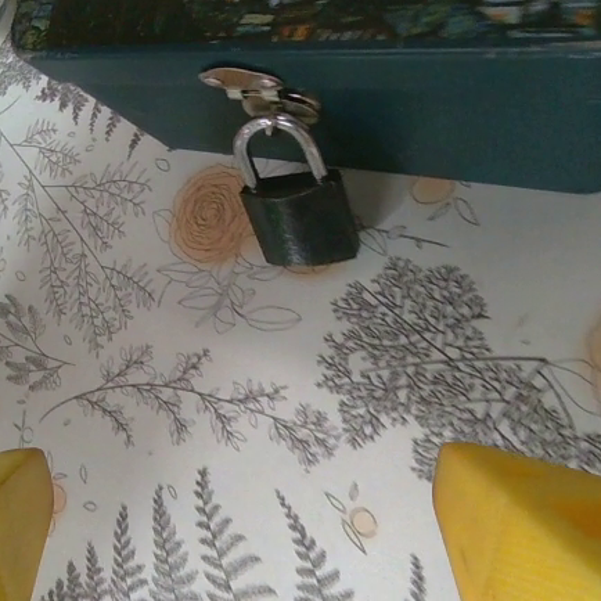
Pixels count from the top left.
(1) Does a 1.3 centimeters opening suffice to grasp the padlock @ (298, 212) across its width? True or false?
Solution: false
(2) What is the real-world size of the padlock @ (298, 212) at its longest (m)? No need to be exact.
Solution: Best guess, 0.05 meters.
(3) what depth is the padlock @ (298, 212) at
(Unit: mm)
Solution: About 159 millimeters from the camera.
